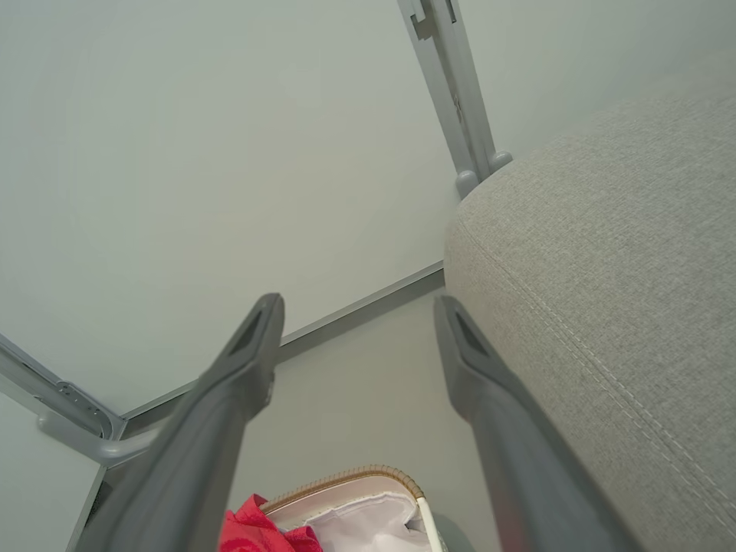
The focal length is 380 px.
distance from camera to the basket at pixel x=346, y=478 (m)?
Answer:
0.420
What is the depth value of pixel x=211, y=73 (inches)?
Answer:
23.3
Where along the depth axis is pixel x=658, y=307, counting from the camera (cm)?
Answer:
22.4
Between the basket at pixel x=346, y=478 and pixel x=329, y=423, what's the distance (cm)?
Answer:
26.4
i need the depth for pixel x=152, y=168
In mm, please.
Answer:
635
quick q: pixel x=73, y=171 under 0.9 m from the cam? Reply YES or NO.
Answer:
YES
